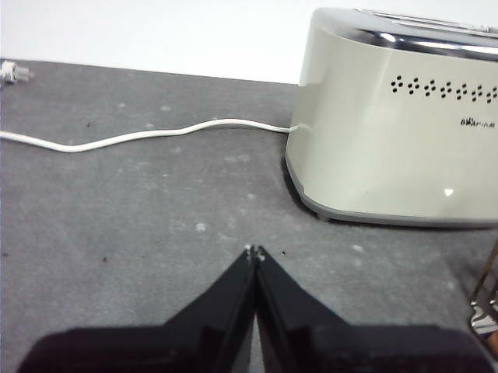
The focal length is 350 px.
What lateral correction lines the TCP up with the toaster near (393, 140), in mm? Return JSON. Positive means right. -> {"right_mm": 114}
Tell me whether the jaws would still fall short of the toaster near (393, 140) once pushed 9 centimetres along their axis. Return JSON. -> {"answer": true}
